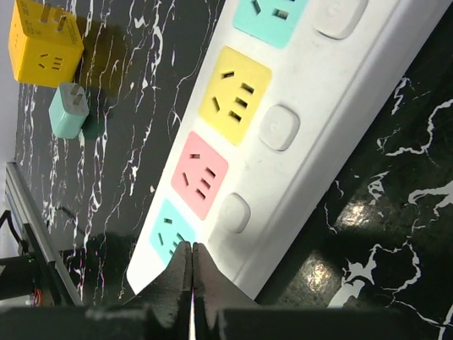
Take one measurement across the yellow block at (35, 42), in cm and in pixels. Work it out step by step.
Real size ≈ 8.0 cm
Edge pixels: (9, 38), (82, 51)
Size in pixels = √((82 − 9)² + (51 − 38)²) = 74 px
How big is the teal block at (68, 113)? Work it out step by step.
Real size ≈ 5.8 cm
Edge pixels: (68, 82), (68, 138)
Size in pixels = 138 − 82 = 56 px
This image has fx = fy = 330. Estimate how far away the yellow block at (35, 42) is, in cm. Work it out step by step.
Depth = focal length × real size ÷ size in pixels = 330 × 8.0 ÷ 74 = 35.7 cm
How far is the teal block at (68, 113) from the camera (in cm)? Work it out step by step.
Depth = focal length × real size ÷ size in pixels = 330 × 5.8 ÷ 56 = 34.2 cm
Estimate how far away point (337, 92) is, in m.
0.109
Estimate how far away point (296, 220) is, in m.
0.139
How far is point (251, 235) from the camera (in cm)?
14.2
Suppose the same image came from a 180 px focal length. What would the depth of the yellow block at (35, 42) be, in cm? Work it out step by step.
Depth = focal length × real size ÷ size in pixels = 180 × 8.0 ÷ 74 = 19.5 cm
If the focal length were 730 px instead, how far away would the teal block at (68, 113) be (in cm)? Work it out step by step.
Depth = focal length × real size ÷ size in pixels = 730 × 5.8 ÷ 56 = 75.6 cm
